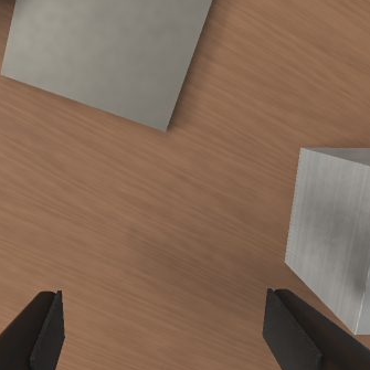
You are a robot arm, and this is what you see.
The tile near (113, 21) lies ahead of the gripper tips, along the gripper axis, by 0.066 meters.
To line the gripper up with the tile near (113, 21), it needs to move 0.018 meters left.
